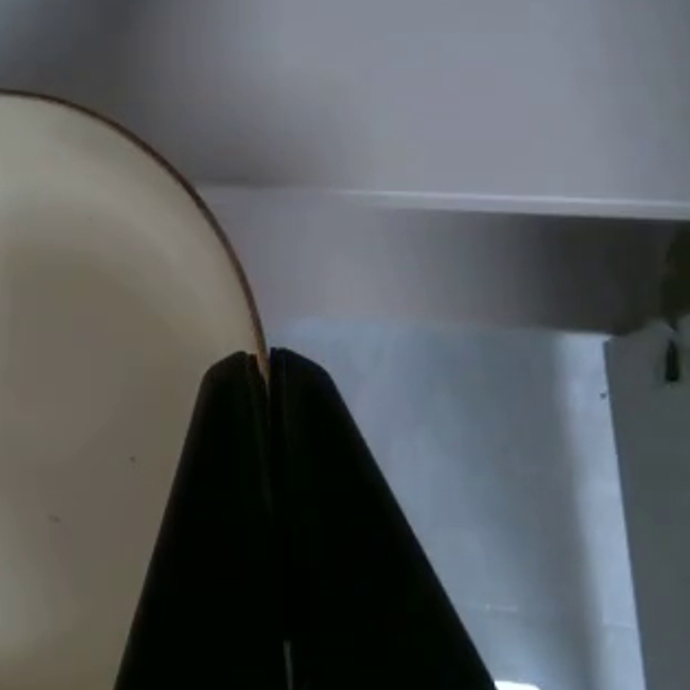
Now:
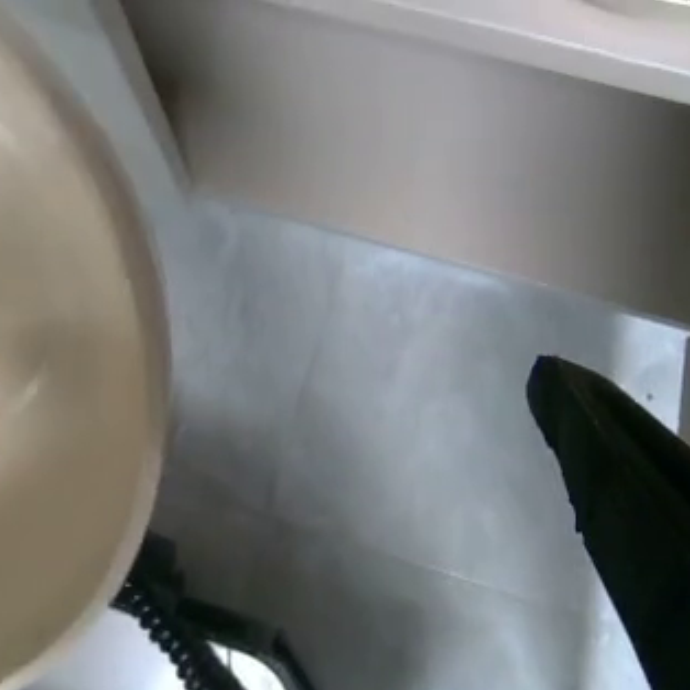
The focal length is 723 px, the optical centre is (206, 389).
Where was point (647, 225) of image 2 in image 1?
[538, 249]
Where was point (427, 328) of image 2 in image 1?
[378, 372]
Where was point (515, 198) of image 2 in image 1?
[410, 249]
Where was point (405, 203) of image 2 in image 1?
[311, 273]
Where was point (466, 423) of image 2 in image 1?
[434, 454]
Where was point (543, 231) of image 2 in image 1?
[443, 274]
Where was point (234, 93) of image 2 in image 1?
hidden
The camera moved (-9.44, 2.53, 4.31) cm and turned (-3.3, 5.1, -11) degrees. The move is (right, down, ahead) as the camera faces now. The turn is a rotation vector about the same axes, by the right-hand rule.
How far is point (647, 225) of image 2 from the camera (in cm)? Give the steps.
In image 1: (538, 249)
Lens distortion: small
With the camera's turn undone = (538, 249) rotated by (3.3, -5.1, 11) degrees = (490, 270)
Parallax in x = 490 - 647 = -157 px
Pixels from centre = 490 - 206 = 284 px
Depth = (focal length * move right - pixels from centre * move ahead) / parallax = (723 * (-9.44) - 284 * 4.31) / (-157) = (-6825.12 - 1224.04) / (-157) = -8049.16 / (-157) = 51.3 cm
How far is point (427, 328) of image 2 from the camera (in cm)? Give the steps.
In image 1: (378, 372)
Lens distortion: small
With the camera's turn undone = (378, 372) rotated by (3.3, -5.1, 11) degrees = (316, 358)
Parallax in x = 316 - 427 = -111 px
Pixels from centre = 316 - 206 = 110 px
Depth = (focal length * move right - pixels from centre * move ahead) / parallax = (723 * (-9.44) - 110 * 4.31) / (-111) = (-6825.12 - 474.1) / (-111) = -7299.22 / (-111) = 65.8 cm
